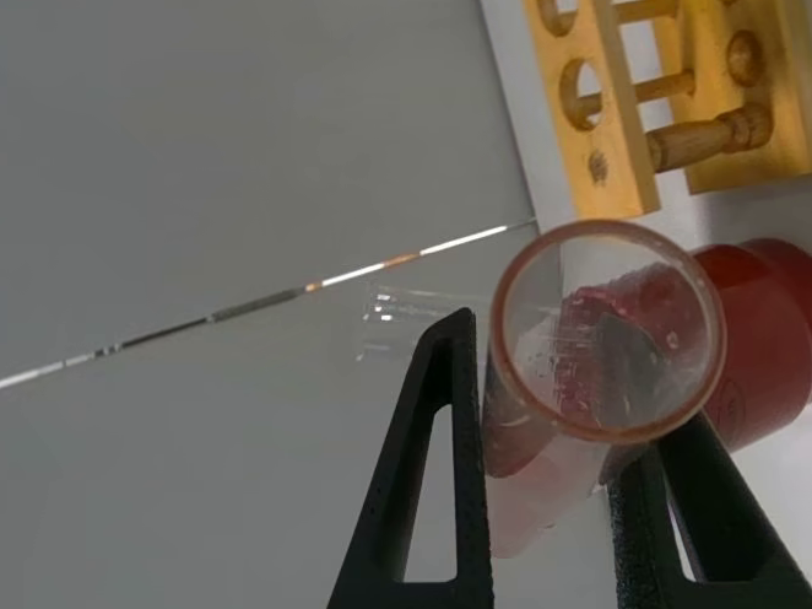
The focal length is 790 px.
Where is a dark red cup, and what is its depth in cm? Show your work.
Position in the image: (779, 329)
Opposite edges: (771, 239), (781, 427)
Span in pixels = √((781 − 771)² + (427 − 239)²) = 188 px
True span ≈ 7.3 cm
Depth = focal length × true span / span in pixels = 790 × 7.3 / 188 = 30.7 cm
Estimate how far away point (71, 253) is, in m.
0.38
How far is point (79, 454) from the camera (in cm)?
39.0
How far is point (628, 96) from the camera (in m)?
0.24
